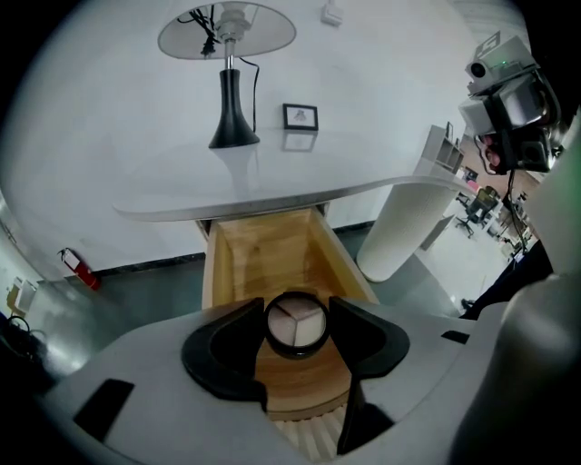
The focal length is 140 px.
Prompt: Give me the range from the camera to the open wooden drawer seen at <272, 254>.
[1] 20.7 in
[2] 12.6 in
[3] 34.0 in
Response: 2

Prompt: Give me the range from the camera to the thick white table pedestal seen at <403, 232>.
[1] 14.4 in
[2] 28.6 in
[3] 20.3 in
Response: 3

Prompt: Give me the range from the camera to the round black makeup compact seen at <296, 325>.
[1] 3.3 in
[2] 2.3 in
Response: 1

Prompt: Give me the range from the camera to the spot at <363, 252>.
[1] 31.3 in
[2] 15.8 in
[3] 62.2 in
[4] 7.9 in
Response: 1

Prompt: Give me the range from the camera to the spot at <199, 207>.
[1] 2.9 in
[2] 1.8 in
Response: 1

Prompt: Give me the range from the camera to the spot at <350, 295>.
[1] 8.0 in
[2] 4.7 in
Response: 1

